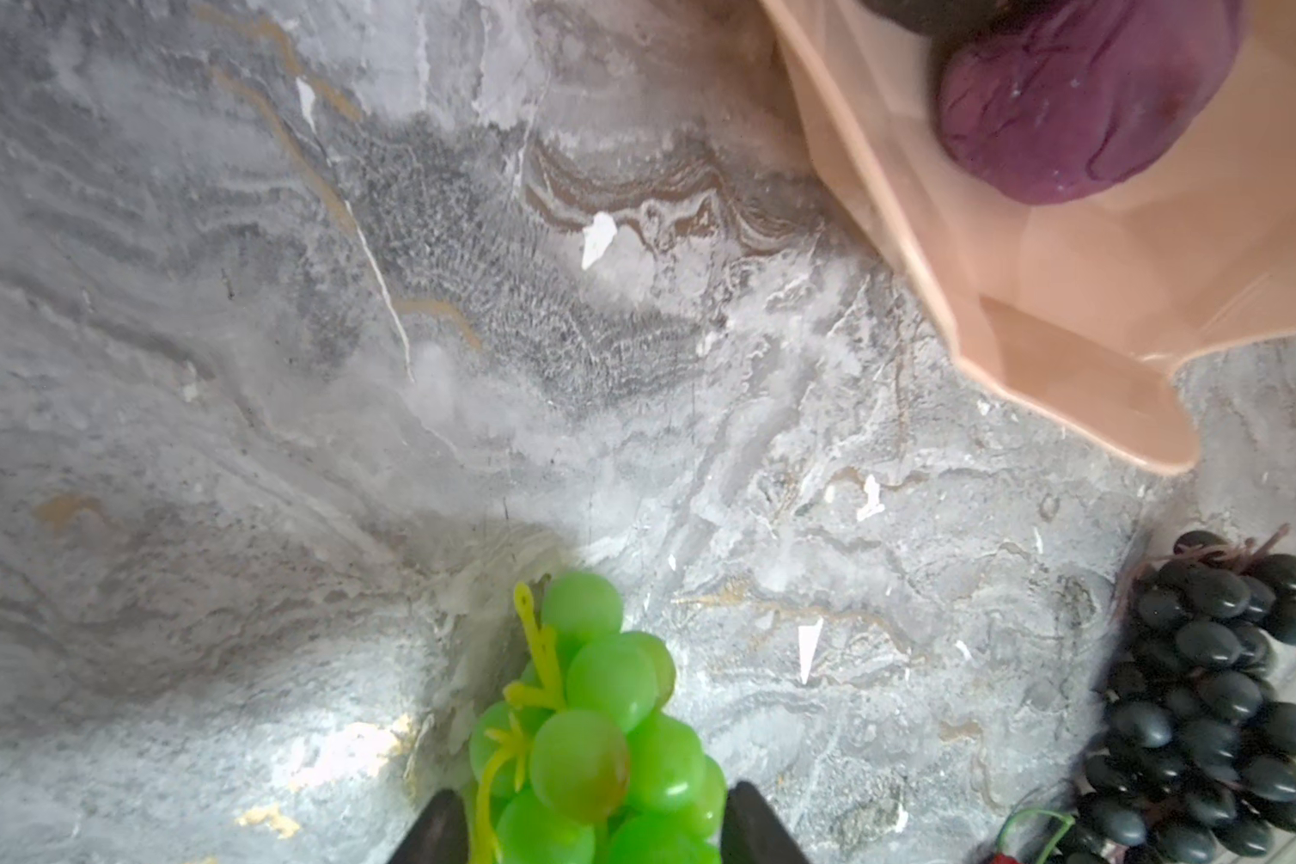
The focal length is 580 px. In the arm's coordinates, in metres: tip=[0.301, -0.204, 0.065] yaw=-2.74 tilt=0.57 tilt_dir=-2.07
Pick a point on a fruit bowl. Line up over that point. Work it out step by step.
Fruit bowl: pixel (1219, 252)
Spot straight below the gripper: (592, 807)
Offset right in the image ≈ 0.196 m
Offset up in the image ≈ 0.101 m
Image right, in the arm's axes = (cos(yaw), sin(yaw)) = (cos(-2.74), sin(-2.74)) = (-0.920, -0.391)
Image up, in the arm's axes = (-sin(yaw), cos(yaw)) = (0.391, -0.920)
Move = offset right · image right + offset up · image up = 0.196 · (-0.920, -0.391) + 0.101 · (0.391, -0.920) = (-0.141, -0.170) m
Goal = tip + move = (0.301, -0.204) + (-0.141, -0.170) = (0.160, -0.374) m
Length of the move = √((-0.141)² + (-0.170)²) = 0.221 m
Lined up already (within 0.02 m)? 0.221 ≥ 0.02, so no
